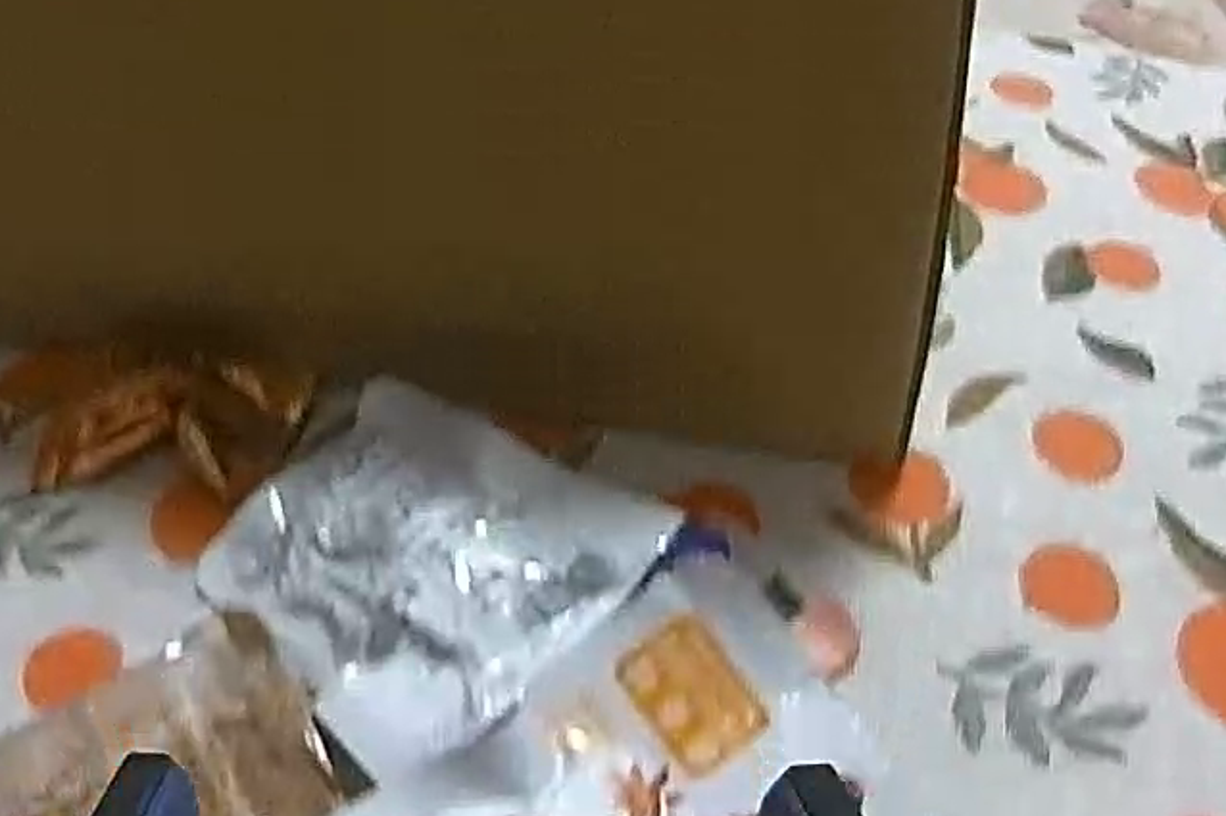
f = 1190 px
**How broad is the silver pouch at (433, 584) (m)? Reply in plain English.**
For the silver pouch at (433, 584), the width is 0.057 metres.

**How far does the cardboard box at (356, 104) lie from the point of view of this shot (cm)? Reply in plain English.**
The camera is separated from the cardboard box at (356, 104) by 19.8 centimetres.

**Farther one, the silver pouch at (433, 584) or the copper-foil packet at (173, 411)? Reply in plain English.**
Depth comparison of the silver pouch at (433, 584) and the copper-foil packet at (173, 411): the farther is the copper-foil packet.

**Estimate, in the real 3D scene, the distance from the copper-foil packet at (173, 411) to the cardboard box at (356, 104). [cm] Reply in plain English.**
A straight line from the copper-foil packet at (173, 411) to the cardboard box at (356, 104) would be 7.8 centimetres long.

